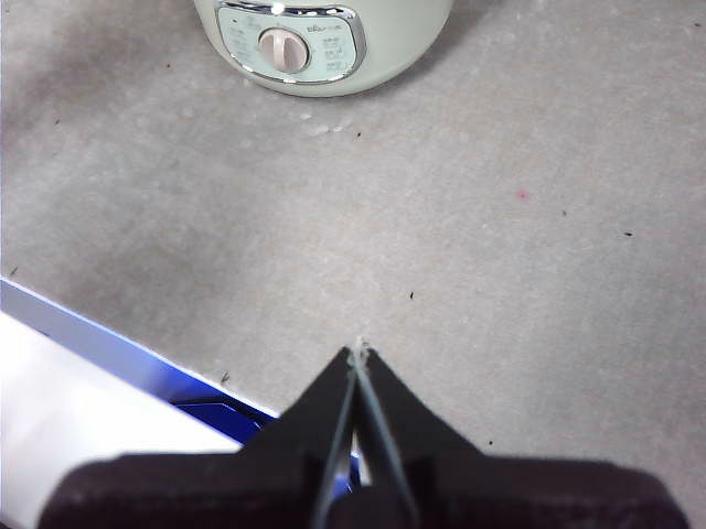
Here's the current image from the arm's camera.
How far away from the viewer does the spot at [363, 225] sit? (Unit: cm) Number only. 43.1
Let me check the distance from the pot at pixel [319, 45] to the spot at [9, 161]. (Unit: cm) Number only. 32.4
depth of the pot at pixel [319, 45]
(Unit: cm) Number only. 39.0
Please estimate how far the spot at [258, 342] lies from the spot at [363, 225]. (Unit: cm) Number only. 13.2
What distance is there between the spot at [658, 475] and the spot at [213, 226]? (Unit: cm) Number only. 39.3
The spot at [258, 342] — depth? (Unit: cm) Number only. 39.9
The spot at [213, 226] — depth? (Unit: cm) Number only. 43.9
